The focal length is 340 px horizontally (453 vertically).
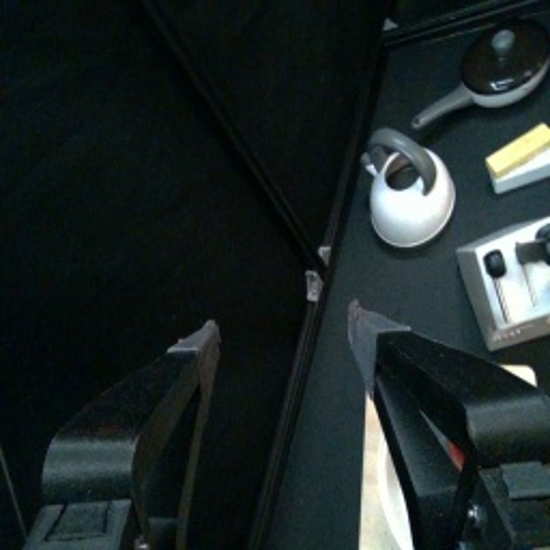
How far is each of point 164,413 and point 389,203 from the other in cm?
45.6

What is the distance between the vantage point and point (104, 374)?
279 millimetres

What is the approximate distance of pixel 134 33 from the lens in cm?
27.8

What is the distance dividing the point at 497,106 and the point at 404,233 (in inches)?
8.17

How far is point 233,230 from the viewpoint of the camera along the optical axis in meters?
0.393

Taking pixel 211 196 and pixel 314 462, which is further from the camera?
pixel 314 462

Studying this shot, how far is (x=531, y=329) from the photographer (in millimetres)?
367

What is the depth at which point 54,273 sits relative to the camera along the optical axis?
244 mm

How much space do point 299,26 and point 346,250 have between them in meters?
0.263

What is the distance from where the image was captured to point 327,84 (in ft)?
1.768

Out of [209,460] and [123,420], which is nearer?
[123,420]

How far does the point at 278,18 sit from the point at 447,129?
0.307 meters

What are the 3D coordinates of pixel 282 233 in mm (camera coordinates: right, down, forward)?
(19, -47, 471)

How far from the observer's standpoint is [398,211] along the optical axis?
1.562ft

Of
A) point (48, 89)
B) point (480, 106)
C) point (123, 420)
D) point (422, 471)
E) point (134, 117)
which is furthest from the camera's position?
point (480, 106)

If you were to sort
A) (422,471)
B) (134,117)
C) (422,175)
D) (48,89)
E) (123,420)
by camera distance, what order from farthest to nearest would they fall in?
(422,175) → (134,117) → (48,89) → (422,471) → (123,420)

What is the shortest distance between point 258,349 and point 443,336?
0.801ft

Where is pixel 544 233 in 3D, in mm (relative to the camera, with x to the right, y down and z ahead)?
(236, -29, 284)

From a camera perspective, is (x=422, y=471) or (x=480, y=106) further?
(x=480, y=106)

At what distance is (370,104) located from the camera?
63.0cm

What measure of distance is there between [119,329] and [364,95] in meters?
0.543

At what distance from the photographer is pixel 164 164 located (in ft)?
1.023

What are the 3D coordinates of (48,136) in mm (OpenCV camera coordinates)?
(-156, -75, 234)
